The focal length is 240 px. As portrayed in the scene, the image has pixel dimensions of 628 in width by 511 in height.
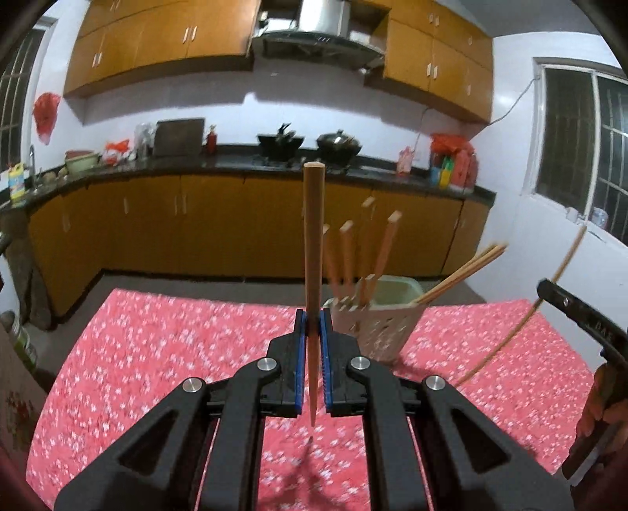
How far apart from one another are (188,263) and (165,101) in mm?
1290

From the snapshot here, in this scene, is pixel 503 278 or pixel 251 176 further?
pixel 503 278

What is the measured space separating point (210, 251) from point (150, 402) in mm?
1271

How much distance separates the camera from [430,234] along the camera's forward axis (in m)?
1.62

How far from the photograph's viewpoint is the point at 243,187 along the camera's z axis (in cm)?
126.0

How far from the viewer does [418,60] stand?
1.19 metres

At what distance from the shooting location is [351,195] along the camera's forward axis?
139.4 centimetres

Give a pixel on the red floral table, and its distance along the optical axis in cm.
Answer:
[165,346], 32.0 cm

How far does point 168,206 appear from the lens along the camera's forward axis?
3.984 ft

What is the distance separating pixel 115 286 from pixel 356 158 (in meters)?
2.06

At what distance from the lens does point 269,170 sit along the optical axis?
1.24m

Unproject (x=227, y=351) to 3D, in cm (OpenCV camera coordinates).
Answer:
(-13.6, 15.1, 34.4)

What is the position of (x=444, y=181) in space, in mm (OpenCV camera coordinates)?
(1126, -634, 1795)

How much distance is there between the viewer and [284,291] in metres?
1.55

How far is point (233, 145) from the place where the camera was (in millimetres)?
1608

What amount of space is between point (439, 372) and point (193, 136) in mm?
1927

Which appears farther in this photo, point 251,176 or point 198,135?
point 198,135
